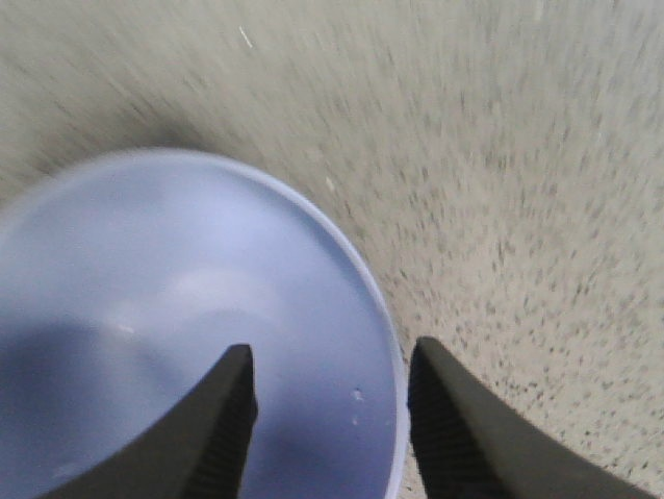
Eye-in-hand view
Determine whether point [278, 100] is located at a distance greater than 410 millimetres from the camera. Answer yes or no.

no

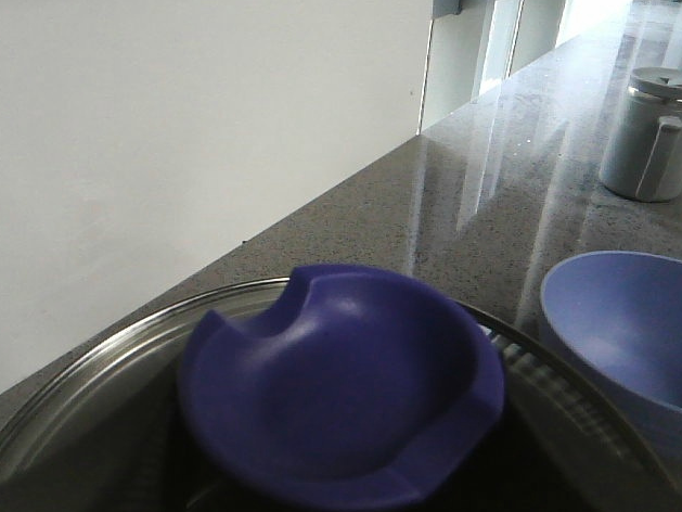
Determine whether point [406, 490] is located at a distance greater than 100 millimetres from the camera. Answer yes or no.

no

